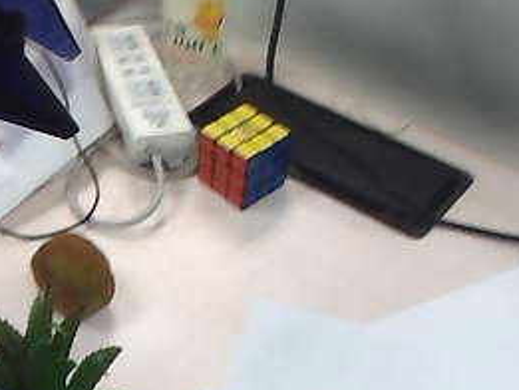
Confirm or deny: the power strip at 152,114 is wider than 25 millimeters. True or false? true
